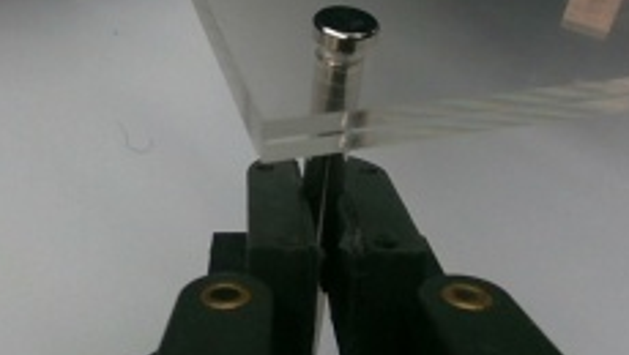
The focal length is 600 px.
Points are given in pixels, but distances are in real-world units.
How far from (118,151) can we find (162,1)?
0.247ft

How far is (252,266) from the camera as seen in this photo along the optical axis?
0.08 meters

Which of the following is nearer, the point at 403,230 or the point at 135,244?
the point at 403,230

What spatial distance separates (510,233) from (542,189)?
0.02 metres

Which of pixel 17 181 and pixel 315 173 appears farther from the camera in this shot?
pixel 17 181

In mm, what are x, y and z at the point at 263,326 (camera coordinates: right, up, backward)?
(-6, -16, -65)

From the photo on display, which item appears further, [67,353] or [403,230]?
[67,353]

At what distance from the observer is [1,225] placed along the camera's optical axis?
0.544ft

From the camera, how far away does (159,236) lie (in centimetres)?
16.7

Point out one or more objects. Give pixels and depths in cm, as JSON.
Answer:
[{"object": "metal standoff", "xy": [343, 55], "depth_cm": 8.1}]

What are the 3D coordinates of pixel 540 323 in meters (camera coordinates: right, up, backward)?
(0.057, -0.037, -0.158)

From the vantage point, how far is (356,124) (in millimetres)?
84

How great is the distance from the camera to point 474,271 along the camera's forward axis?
0.542 ft

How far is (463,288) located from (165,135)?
0.13 metres

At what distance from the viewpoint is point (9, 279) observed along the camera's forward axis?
0.16 meters

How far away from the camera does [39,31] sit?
214 millimetres

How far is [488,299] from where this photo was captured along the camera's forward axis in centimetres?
7.3

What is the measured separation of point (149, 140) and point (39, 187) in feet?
0.12
